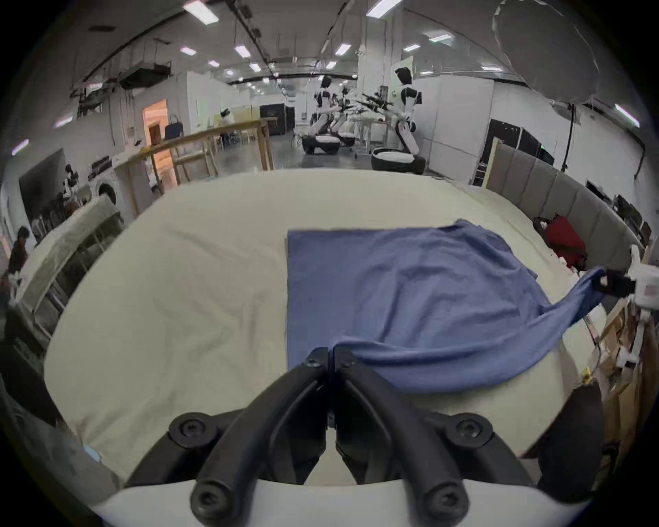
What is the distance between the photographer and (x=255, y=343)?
246 mm

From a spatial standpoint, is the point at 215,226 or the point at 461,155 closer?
the point at 215,226

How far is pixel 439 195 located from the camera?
74.2 cm

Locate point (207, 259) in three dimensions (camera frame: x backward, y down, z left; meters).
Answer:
(-0.378, -0.012, 0.271)

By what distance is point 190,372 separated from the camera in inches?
7.86

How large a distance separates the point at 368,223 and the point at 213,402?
502 millimetres

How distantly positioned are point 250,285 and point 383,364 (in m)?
0.26

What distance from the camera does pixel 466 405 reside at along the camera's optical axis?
6.67 inches

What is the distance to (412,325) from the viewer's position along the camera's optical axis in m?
0.26

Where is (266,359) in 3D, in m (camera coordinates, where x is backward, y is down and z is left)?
(-0.231, 0.126, 0.084)

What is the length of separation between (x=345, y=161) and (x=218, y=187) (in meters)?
2.74

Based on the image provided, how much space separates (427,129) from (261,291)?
12.098ft

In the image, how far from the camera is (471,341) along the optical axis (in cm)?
23.3

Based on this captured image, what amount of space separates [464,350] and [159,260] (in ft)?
2.14

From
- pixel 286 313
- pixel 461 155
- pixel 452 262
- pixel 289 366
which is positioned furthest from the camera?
pixel 461 155

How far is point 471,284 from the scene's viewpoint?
326 mm

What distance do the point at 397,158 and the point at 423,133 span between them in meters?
1.39

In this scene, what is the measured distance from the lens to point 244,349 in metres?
0.24

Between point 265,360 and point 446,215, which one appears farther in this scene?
point 446,215

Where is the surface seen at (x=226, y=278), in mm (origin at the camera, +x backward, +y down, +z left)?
(-338, 26, 196)

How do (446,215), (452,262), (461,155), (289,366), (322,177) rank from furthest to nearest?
(461,155)
(322,177)
(446,215)
(452,262)
(289,366)

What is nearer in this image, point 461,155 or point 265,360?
point 265,360

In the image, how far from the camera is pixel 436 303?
292mm
